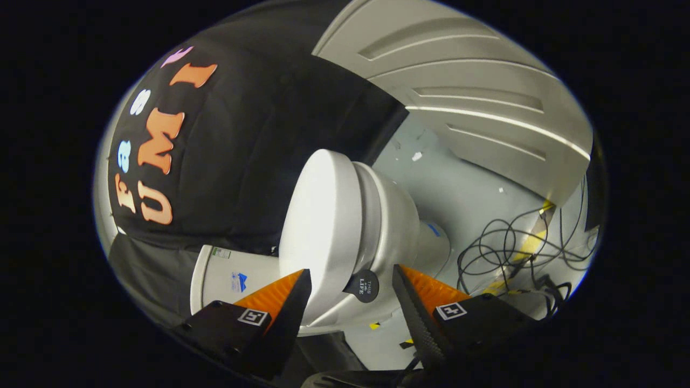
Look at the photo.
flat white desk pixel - Flat white desk not visible
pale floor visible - Yes
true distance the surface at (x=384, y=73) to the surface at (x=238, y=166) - 86.1cm
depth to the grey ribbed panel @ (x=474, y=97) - 13.2cm
